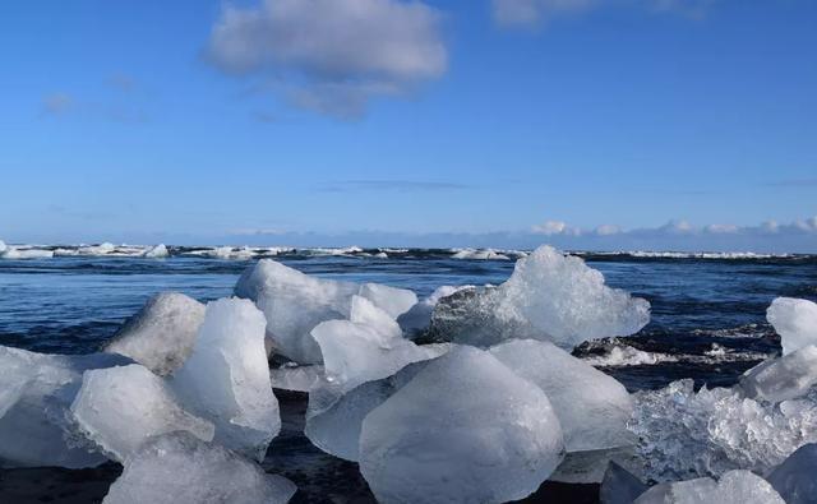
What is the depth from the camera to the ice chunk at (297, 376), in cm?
385.2
